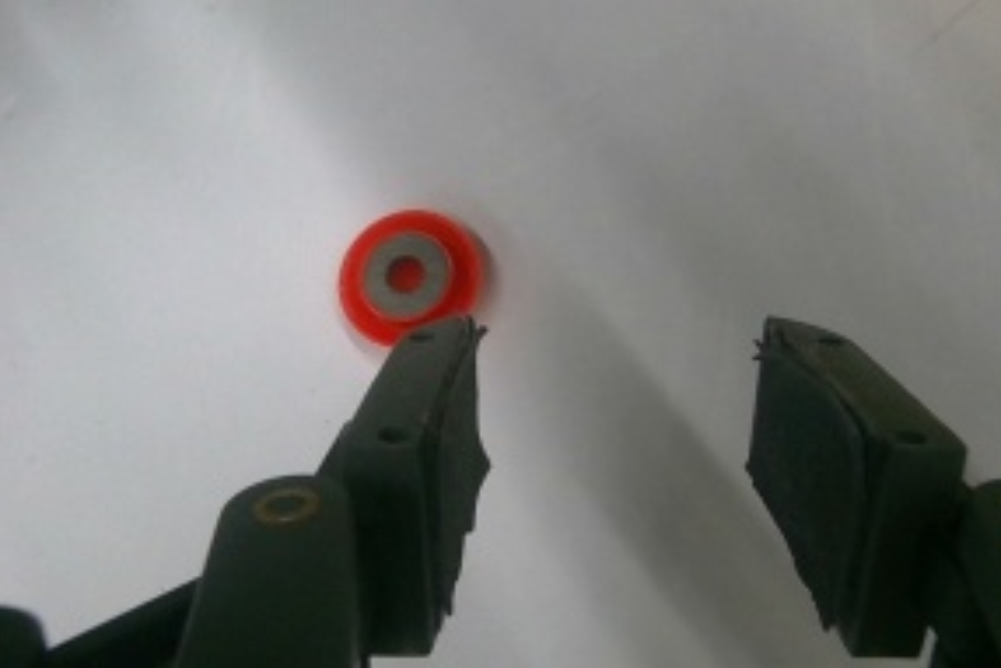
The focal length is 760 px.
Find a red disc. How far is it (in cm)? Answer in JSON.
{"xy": [414, 260], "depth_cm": 15.5}
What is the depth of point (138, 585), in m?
0.154
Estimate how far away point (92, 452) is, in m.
0.161
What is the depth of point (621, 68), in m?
0.165
